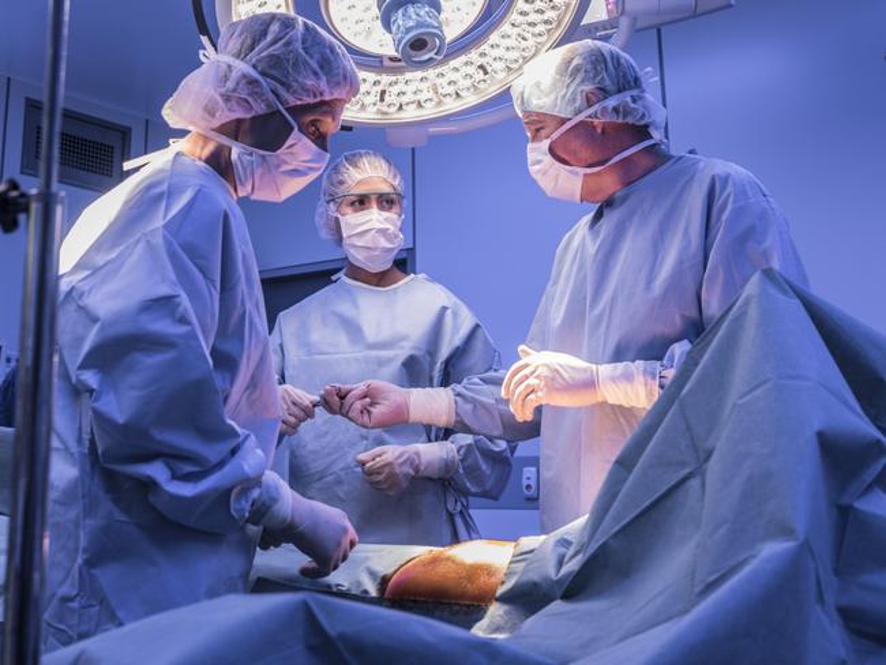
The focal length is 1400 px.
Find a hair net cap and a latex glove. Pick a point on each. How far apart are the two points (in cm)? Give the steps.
Hair net cap: at (274, 62), depth ≈ 205.5 cm
Latex glove: at (550, 382), depth ≈ 222.8 cm
Offset across the image ≈ 63.3 cm
Depth offset = 222.8 − 205.5 = 17.3 cm
Total distance = √(offset across the image² + depth offset²) = √(63.3² + 17.3²) = 65.6 cm
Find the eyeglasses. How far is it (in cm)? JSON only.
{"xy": [370, 202], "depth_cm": 296.7}
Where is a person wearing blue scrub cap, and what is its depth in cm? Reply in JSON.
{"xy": [186, 346], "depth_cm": 175.3}
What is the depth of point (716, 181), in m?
2.266
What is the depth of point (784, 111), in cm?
313.8
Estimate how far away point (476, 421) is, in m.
2.621
